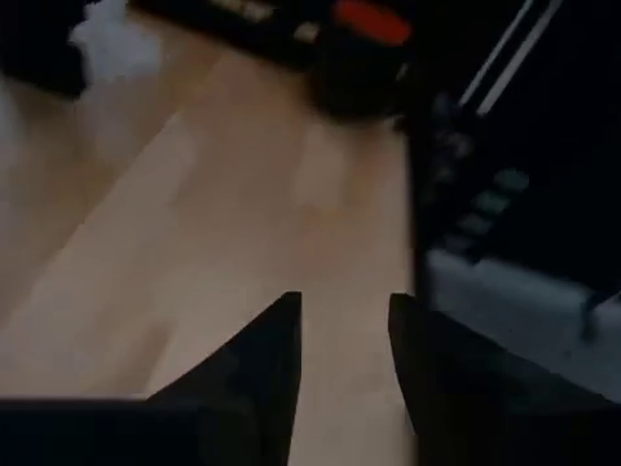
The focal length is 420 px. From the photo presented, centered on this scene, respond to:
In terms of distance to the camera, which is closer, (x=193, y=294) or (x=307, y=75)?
(x=193, y=294)

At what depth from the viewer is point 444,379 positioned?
0.072m

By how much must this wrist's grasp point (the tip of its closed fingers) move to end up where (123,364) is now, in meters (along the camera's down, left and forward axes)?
(0.054, 0.114, 0.123)

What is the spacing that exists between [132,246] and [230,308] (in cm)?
8.1

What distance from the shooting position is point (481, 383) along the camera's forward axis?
0.061m

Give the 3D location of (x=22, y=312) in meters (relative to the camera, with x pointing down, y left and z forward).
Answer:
(0.045, 0.164, 0.233)

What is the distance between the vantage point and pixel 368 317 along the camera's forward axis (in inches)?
12.40

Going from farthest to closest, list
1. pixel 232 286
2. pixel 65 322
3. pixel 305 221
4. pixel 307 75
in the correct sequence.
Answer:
pixel 307 75 → pixel 305 221 → pixel 232 286 → pixel 65 322

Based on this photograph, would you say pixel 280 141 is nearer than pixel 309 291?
No

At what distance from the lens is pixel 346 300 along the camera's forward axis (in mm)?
319

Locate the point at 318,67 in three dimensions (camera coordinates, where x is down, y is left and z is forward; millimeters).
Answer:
(-186, -9, 474)

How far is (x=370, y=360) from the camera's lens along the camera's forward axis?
0.289 metres

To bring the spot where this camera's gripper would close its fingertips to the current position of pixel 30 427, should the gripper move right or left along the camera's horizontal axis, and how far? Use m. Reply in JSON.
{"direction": "left", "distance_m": 0.032}

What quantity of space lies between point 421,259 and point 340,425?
0.589 feet

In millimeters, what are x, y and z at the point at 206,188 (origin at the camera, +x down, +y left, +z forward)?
(-37, 87, 351)

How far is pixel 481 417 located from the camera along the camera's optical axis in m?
0.061

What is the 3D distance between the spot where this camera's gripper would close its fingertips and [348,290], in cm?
22.0

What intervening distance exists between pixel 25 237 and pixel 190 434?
0.950 ft

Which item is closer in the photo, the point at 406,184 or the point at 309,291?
the point at 309,291

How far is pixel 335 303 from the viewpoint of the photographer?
0.313m

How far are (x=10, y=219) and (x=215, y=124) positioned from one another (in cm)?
20.4

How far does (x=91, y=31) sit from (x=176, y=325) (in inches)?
12.47

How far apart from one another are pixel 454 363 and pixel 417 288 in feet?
0.966

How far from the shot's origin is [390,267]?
0.360m

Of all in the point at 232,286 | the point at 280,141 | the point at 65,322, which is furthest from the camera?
the point at 280,141

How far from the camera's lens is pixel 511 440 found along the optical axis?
0.178ft

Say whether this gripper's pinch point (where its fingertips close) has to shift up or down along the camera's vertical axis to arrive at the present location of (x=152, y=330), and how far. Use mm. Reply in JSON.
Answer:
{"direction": "down", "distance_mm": 39}
